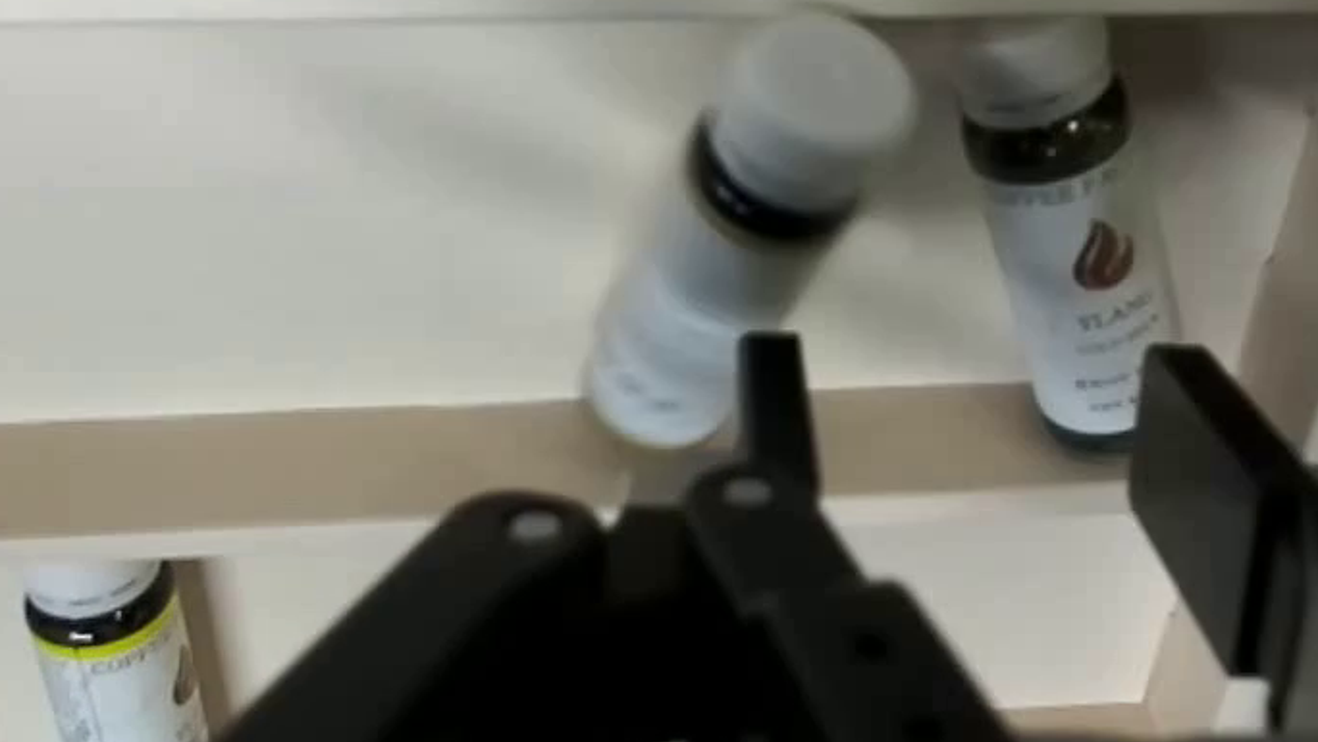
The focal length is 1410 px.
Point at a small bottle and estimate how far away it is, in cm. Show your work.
Pixel: (1054, 155)
Opposite edges: (997, 252), (1157, 209)
Size in the image = √((1157 - 997)² + (252 - 209)²) = 166 px
Actual size ≈ 2.3 cm
Depth = focal length · actual size / size in the image = 1410 · 2.3 / 166 = 19.5 cm
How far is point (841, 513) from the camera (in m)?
0.231
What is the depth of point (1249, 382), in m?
0.245
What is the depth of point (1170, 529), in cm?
15.6
